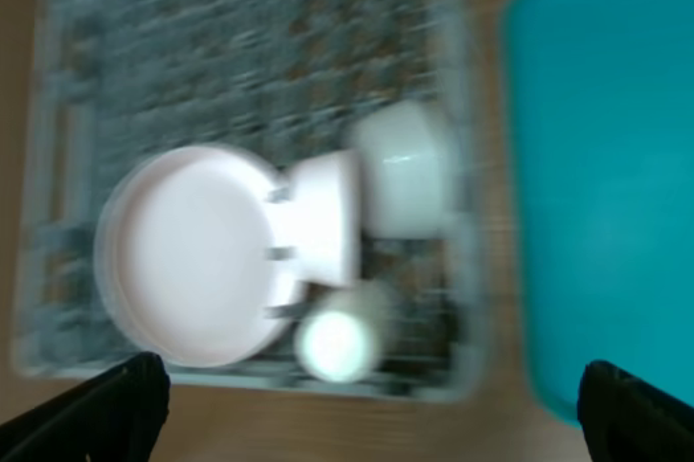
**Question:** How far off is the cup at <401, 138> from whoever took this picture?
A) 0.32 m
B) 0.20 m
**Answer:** A

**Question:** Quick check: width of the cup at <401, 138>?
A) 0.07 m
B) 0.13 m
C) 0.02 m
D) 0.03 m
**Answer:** A

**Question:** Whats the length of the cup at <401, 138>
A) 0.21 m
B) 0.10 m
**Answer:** B

